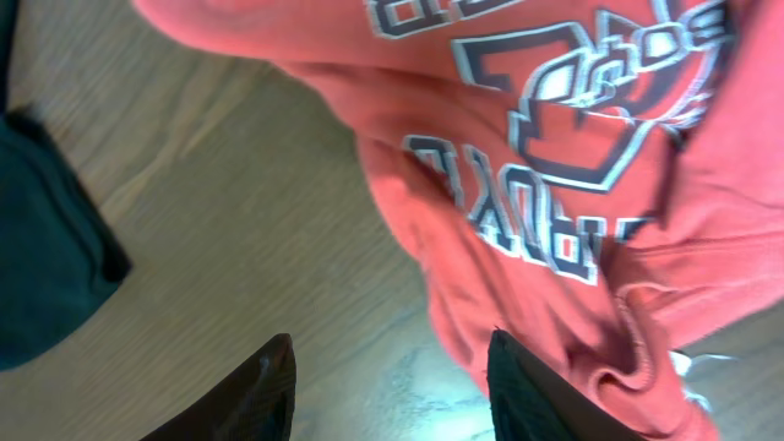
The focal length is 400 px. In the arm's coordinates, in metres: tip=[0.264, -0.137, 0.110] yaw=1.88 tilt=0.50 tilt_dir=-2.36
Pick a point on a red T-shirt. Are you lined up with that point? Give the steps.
Red T-shirt: pixel (551, 184)
Spot straight below the gripper: (437, 294)
Gap right in the image ≈ 0.051 m
Gap up in the image ≈ 0.052 m
Image right, in the arm's axes = (cos(yaw), sin(yaw)) = (cos(1.88), sin(1.88)) = (-0.304, 0.953)
Image up, in the arm's axes = (-sin(yaw), cos(yaw)) = (-0.953, -0.304)
Move = gap right × image right + gap up × image up = 0.051 × (-0.304, 0.953) + 0.052 × (-0.953, -0.304) = (-0.065, 0.033) m
Target = tip + move = (0.264, -0.137) + (-0.065, 0.033) = (0.199, -0.104) m
Length of the move = √((-0.065)² + 0.033²) = 0.073 m
Lined up (within 0.02 m)? 0.073 ≥ 0.02, so no
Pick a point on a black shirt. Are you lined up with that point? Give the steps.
Black shirt: pixel (37, 246)
Spot straight below the gripper: (437, 294)
Gap right in the image ≈ -0.292 m
Gap up in the image ≈ 0.013 m
Image right, in the arm's axes = (cos(yaw), sin(yaw)) = (cos(1.88), sin(1.88)) = (-0.304, 0.953)
Image up, in the arm's axes = (-sin(yaw), cos(yaw)) = (-0.953, -0.304)
Move = gap right × image right + gap up × image up = -0.292 × (-0.304, 0.953) + 0.013 × (-0.953, -0.304) = (0.076, -0.282) m
Target = tip + move = (0.264, -0.137) + (0.076, -0.282) = (0.340, -0.419) m
Length of the move = √(0.076² + (-0.282)²) = 0.292 m
Lined up (within 0.02 m)? 0.292 ≥ 0.02, so no
